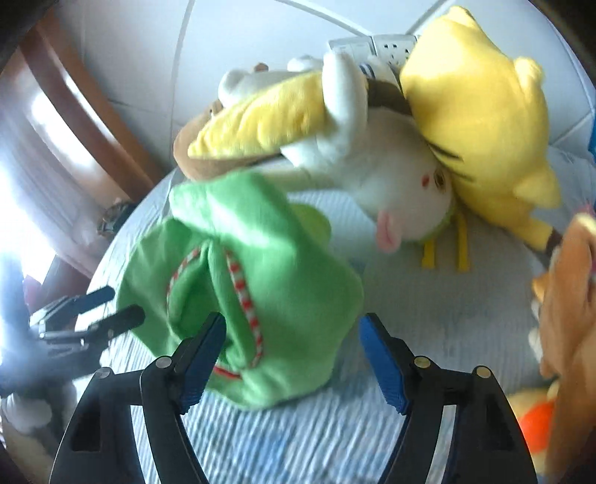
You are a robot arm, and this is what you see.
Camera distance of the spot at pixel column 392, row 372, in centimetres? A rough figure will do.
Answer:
7 centimetres
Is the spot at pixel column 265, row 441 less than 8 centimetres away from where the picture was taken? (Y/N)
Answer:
N
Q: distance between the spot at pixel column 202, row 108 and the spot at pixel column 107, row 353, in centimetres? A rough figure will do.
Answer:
62 centimetres
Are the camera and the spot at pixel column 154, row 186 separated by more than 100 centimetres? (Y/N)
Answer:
N
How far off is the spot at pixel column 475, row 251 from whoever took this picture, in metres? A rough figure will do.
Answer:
0.22 metres
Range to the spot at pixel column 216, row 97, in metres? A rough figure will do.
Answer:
0.43 metres
